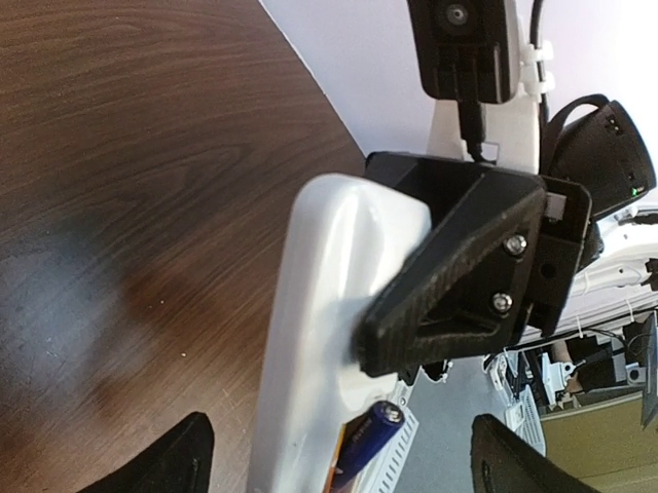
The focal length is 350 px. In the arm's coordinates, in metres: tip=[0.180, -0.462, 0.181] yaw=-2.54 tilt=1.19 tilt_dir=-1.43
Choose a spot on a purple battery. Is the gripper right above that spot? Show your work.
Purple battery: pixel (368, 437)
Going straight down, the gripper lands at: (341, 436)
Offset right in the image ≈ 0.000 m
Offset up in the image ≈ 0.000 m
Image right, in the arm's axes = (cos(yaw), sin(yaw)) = (cos(-2.54), sin(-2.54)) = (-0.824, -0.566)
Image up, in the arm's axes = (-sin(yaw), cos(yaw)) = (0.566, -0.824)
Move = offset right × image right + offset up × image up = 0.000 × (-0.824, -0.566) + 0.000 × (0.566, -0.824) = (0.000, 0.000) m
New position = tip + move = (0.180, -0.462) + (0.000, 0.000) = (0.180, -0.462) m
Distance to move = √(0.000² + 0.000²) = 0.000 m
Lined up (within 0.02 m)? 0.000 < 0.02, so yes
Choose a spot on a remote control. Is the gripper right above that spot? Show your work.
Remote control: pixel (319, 308)
Going straight down, the gripper lands at: (341, 436)
Offset right in the image ≈ -0.036 m
Offset up in the image ≈ 0.024 m
Image right, in the arm's axes = (cos(yaw), sin(yaw)) = (cos(-2.54), sin(-2.54)) = (-0.824, -0.566)
Image up, in the arm's axes = (-sin(yaw), cos(yaw)) = (0.566, -0.824)
Move = offset right × image right + offset up × image up = -0.036 × (-0.824, -0.566) + 0.024 × (0.566, -0.824) = (0.043, 0.001) m
New position = tip + move = (0.180, -0.462) + (0.043, 0.001) = (0.223, -0.461) m
Distance to move = √(0.043² + 0.001²) = 0.043 m
Lined up (within 0.02 m)? 0.043 ≥ 0.02, so no
